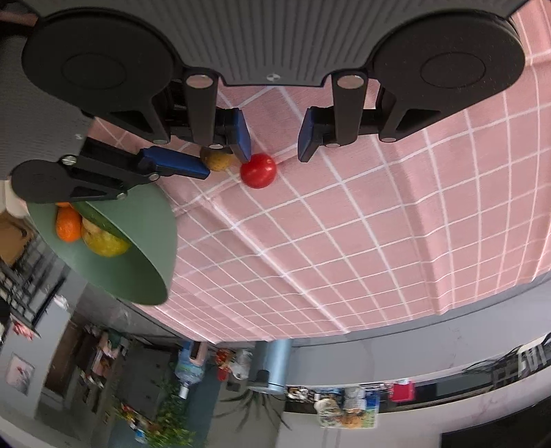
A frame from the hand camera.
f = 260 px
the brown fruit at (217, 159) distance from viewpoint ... 17.8 centimetres.
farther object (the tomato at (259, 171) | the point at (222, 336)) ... The point at (222, 336).
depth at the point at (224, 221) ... 25.3 centimetres.
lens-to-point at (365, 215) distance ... 22.1 centimetres.
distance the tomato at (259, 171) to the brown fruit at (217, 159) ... 3.1 centimetres.
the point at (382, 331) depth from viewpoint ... 133.9 centimetres.
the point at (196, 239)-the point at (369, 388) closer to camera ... The point at (196, 239).
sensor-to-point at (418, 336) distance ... 121.7 centimetres.
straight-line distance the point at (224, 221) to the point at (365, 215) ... 13.5 centimetres.
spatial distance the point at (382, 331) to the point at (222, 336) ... 118.7 centimetres.
